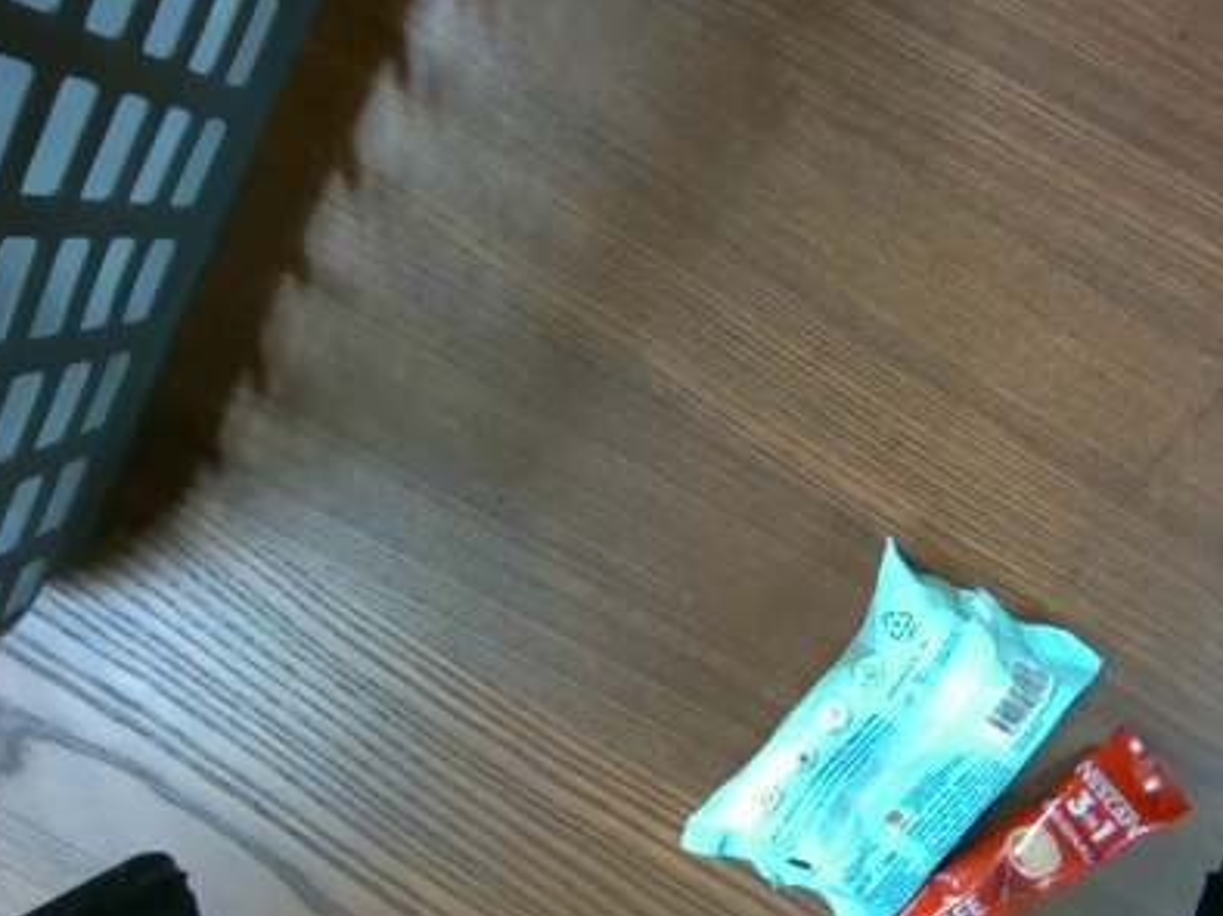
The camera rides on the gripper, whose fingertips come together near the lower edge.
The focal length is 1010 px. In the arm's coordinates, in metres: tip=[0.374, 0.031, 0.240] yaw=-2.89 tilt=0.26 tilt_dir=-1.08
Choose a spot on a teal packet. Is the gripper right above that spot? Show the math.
Teal packet: at (911, 734)
Where the gripper would land: (746, 497)
Error right in the image ≈ 0.054 m
Error up in the image ≈ -0.072 m
Image right, in the arm's axes = (cos(yaw), sin(yaw)) = (cos(-2.89), sin(-2.89)) = (-0.969, -0.249)
Image up, in the arm's axes = (-sin(yaw), cos(yaw)) = (0.249, -0.969)
Move = error right × image right + error up × image up = 0.054 × (-0.969, -0.249) + (-0.072) × (0.249, -0.969) = (-0.070, 0.056) m
Target = tip + move = (0.374, 0.031) + (-0.070, 0.056) = (0.304, 0.087) m
Length of the move = √((-0.070)² + 0.056²) = 0.090 m
Lined up (within 0.02 m)? 0.090 ≥ 0.02, so no
